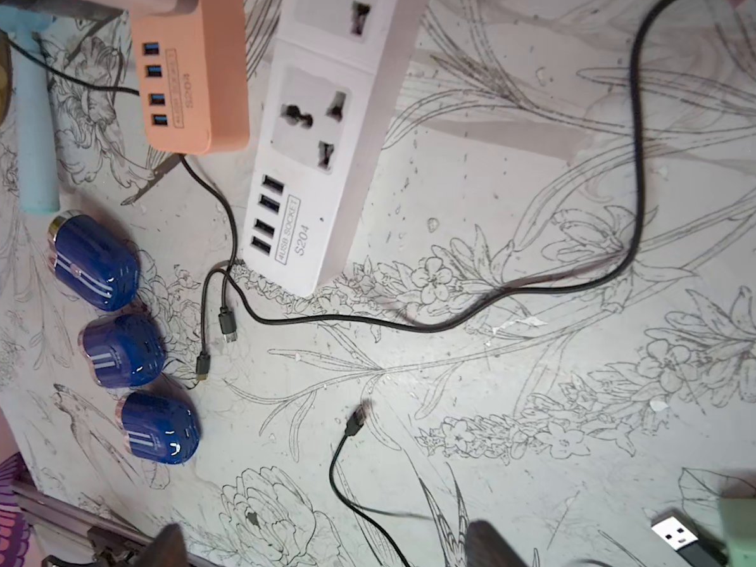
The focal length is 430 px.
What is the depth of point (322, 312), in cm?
25.6
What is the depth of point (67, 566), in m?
0.541
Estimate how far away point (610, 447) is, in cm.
20.0
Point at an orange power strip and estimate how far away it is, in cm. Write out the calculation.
Pixel: (190, 50)
Edge pixels: (133, 46), (244, 41)
Size in the image = sqrt((244 - 133)^2 + (46 - 41)^2) = 111 px
Real size: about 5.7 cm
Depth = focal length * real size / size in the image = 430 * 5.7 / 111 = 22.1 cm
